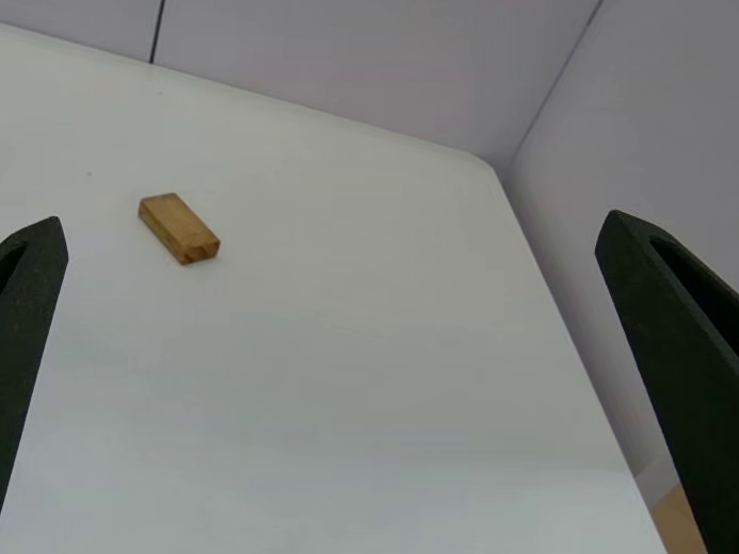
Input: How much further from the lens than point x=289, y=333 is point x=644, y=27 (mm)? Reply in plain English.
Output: Compared with point x=289, y=333, point x=644, y=27 is farther from the lens by 151 mm.
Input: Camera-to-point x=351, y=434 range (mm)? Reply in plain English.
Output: Along the camera's viewing axis, point x=351, y=434 is 382 mm out.
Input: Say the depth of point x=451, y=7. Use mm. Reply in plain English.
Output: The z-distance from the camera to point x=451, y=7 is 634 mm.
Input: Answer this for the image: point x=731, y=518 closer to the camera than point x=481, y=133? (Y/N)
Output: Y
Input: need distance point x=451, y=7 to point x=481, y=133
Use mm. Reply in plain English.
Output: The Euclidean distance from point x=451, y=7 to point x=481, y=133 measures 133 mm.
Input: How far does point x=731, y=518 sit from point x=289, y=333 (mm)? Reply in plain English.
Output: Point x=731, y=518 lies at a distance from point x=289, y=333 of about 348 mm.
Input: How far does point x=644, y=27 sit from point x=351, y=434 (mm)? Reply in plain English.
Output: The vector from point x=351, y=434 to point x=644, y=27 has a length of 413 mm.
